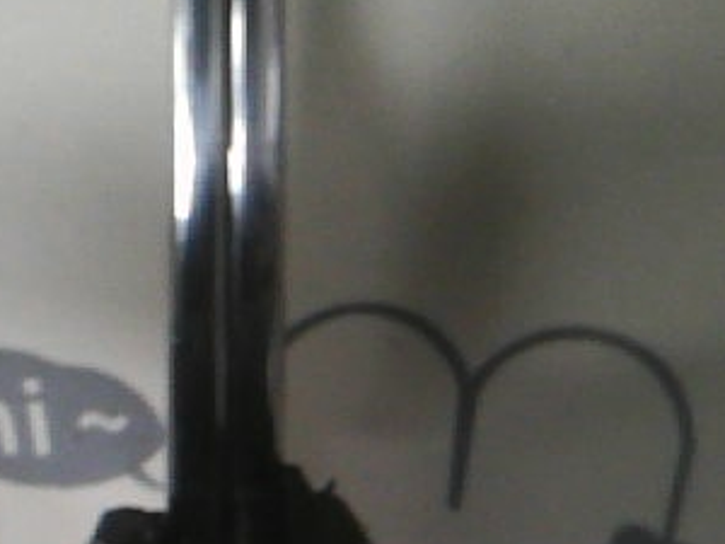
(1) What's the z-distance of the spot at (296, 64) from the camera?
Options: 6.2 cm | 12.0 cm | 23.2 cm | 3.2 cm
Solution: 12.0 cm
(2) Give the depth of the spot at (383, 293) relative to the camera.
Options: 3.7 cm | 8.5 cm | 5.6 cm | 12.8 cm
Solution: 12.8 cm
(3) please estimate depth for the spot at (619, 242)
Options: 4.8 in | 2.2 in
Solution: 4.8 in
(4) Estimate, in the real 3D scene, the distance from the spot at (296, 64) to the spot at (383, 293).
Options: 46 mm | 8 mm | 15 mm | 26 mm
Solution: 26 mm
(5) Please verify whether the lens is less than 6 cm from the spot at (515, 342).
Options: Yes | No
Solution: No
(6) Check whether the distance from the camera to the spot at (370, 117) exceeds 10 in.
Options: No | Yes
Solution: No
